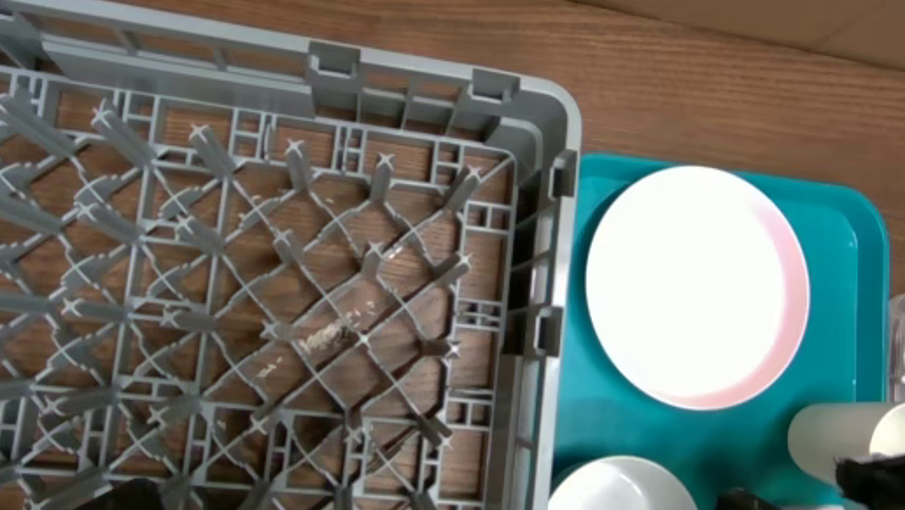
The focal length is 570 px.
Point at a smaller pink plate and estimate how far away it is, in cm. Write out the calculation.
Pixel: (695, 270)
Edge pixels: (698, 167), (698, 409)
Apparent size = 409 - 167 = 242 px
Real size ≈ 18.5 cm
Depth = focal length × real size / apparent size = 570 × 18.5 / 242 = 43.6 cm
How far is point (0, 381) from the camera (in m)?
0.356
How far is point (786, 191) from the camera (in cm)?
46.7
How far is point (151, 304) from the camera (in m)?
0.376
